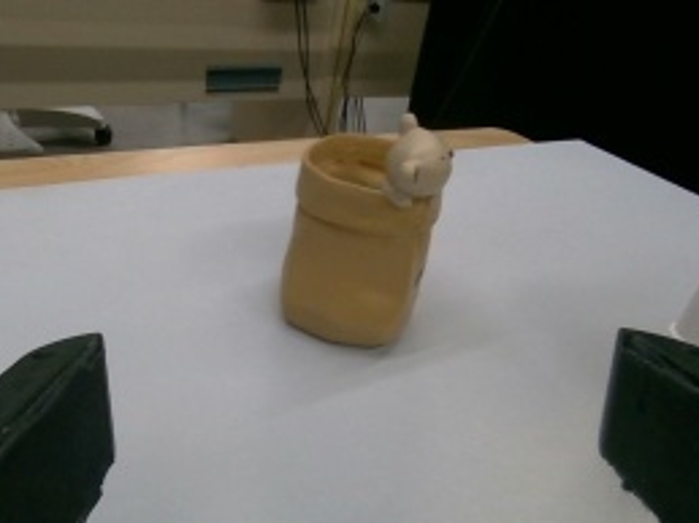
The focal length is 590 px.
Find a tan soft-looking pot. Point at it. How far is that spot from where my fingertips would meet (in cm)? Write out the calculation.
Where the fingertips would meet: at (343, 364), depth ≈ 11.4 cm
Tan soft-looking pot: at (358, 245), depth ≈ 25.4 cm
Forward = object depth - fingertip depth = 25.4 - 11.4 = 14.0 cm
Right of the fingertips ≈ 1.9 cm
Down from the fingertips ≈ -4.2 cm
Straight-line distance = √(forward² + right² + down²) = √(14.0² + 1.9² + (-4.2)²) = 14.7 cm
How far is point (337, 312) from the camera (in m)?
0.27
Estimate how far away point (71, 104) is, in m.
1.35
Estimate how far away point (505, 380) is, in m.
0.28
